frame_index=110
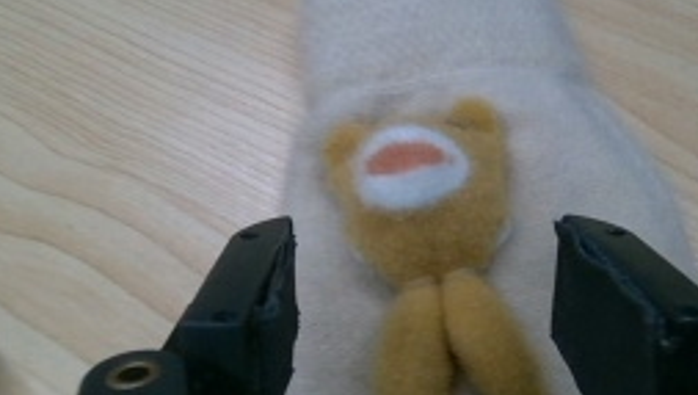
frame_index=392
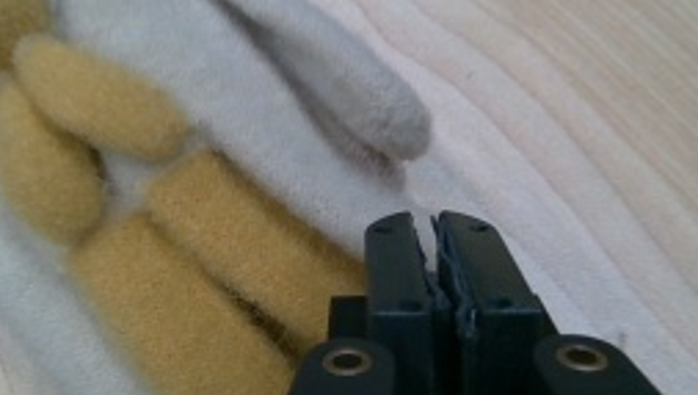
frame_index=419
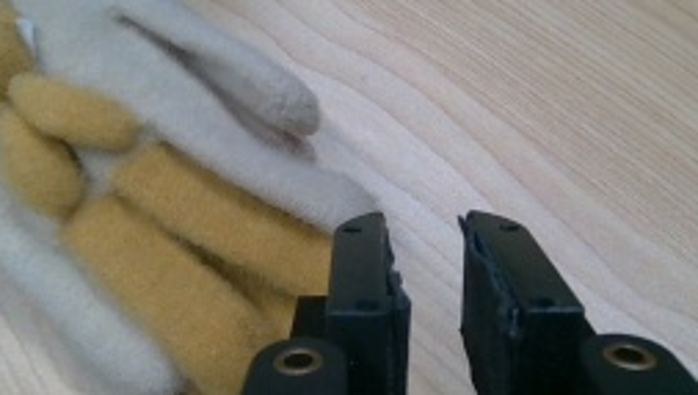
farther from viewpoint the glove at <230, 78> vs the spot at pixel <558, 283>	the glove at <230, 78>
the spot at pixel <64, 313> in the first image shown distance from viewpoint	149 mm
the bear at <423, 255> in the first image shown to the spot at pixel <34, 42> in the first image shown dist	155 mm
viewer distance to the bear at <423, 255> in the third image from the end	129 mm
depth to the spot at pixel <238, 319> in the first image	69 mm
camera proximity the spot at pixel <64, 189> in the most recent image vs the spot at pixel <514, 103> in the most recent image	the spot at pixel <64, 189> in the most recent image
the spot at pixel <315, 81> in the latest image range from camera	205 mm
